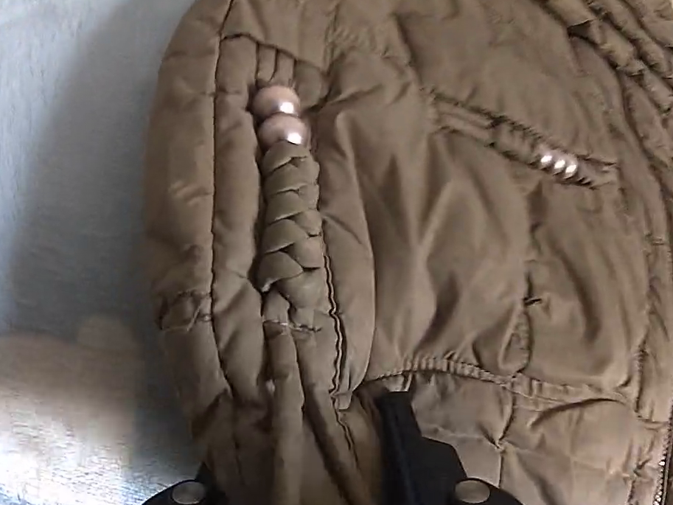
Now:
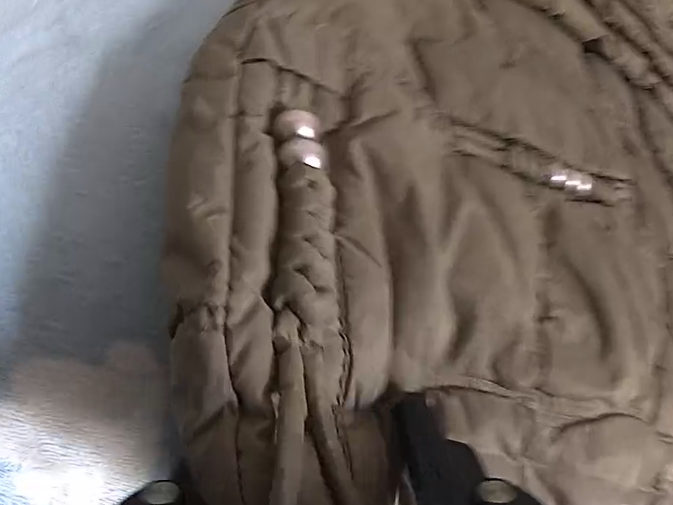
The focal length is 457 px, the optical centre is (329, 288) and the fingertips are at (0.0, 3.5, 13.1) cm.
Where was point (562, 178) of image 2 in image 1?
[549, 159]
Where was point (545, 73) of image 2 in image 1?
[533, 54]
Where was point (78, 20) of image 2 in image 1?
out of view
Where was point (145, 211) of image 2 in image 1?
[121, 184]
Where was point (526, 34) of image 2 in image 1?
[513, 15]
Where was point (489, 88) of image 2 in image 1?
[476, 66]
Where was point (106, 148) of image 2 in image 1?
[82, 120]
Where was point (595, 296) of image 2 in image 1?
[582, 280]
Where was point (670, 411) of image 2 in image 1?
[654, 397]
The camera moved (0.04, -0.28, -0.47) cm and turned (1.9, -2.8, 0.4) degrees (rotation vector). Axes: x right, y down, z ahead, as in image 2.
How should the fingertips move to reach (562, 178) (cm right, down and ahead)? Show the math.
Same point in image 1: (549, 159)
Lens distortion: too large to triangulate
Depth by eye: about 16.4 cm
Right of the camera: about 9.4 cm
Down from the camera: about -4.4 cm
Offset = (right, down, depth) - fingertips = (9.4, -4.4, 16.4) - (0.0, 3.5, 13.1) = (9.4, -7.9, 3.3) cm
Between the fingers? no
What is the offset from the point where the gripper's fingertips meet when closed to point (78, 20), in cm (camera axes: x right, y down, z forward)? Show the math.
Same point in image 1: out of view, so can't triangulate
Depth by eye: about 14.6 cm
Right of the camera: about -10.6 cm
Down from the camera: about -11.3 cm
Offset = (right, down, depth) - fingertips = (-10.6, -11.3, 14.6) - (0.0, 3.5, 13.1) = (-10.6, -14.8, 1.5) cm
Between the fingers? no
